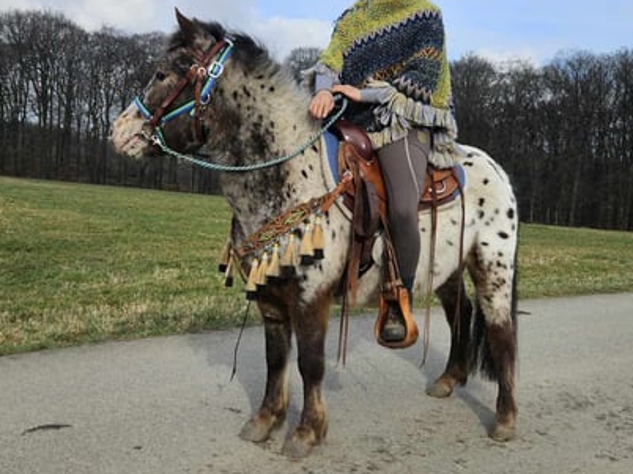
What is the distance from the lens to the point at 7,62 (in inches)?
2392

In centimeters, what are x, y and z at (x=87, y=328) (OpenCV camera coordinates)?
(-244, 96, 711)

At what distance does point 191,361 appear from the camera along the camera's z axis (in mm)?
6085

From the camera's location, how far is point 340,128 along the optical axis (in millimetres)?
4261

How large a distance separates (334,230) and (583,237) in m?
31.7

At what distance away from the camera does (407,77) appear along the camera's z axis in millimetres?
4123

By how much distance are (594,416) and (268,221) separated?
320cm

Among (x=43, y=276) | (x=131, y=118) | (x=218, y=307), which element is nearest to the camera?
(x=131, y=118)

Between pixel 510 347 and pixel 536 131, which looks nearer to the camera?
pixel 510 347

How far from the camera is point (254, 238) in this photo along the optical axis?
159 inches

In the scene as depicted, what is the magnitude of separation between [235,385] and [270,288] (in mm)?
1712

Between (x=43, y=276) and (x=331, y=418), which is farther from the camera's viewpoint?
(x=43, y=276)

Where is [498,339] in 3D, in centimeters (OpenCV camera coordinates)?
(135, 75, 496)

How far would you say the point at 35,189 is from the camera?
37.6 m

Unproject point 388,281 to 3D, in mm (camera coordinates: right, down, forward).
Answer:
(475, 287, 4418)

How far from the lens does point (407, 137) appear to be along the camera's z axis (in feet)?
13.9

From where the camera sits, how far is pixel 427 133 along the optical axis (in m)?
4.39

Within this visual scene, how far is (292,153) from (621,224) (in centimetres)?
6022

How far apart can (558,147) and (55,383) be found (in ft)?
205

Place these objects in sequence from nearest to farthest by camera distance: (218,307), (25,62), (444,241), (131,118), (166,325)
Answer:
1. (131,118)
2. (444,241)
3. (166,325)
4. (218,307)
5. (25,62)

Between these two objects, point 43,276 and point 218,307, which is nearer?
point 218,307

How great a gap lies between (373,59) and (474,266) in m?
1.80

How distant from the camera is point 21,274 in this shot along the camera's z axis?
11046mm
